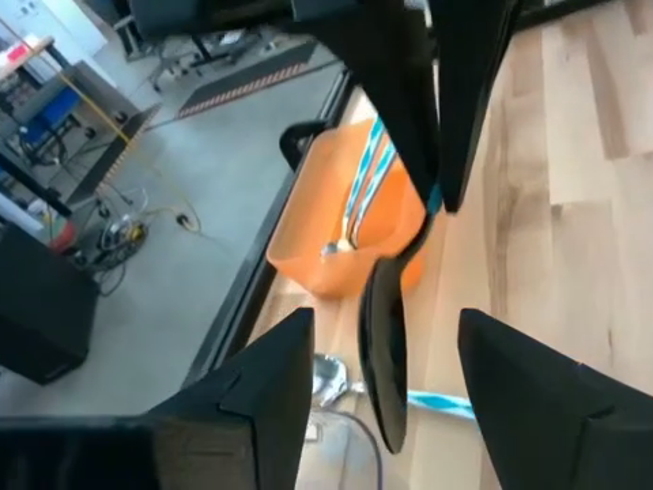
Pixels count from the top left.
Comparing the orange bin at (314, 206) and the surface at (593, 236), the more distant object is the orange bin at (314, 206).
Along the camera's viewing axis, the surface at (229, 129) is 330.4 centimetres out.
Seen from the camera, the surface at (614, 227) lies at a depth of 31.4 centimetres.
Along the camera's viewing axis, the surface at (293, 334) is 8.8 centimetres out.
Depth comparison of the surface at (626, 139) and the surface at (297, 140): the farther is the surface at (297, 140).
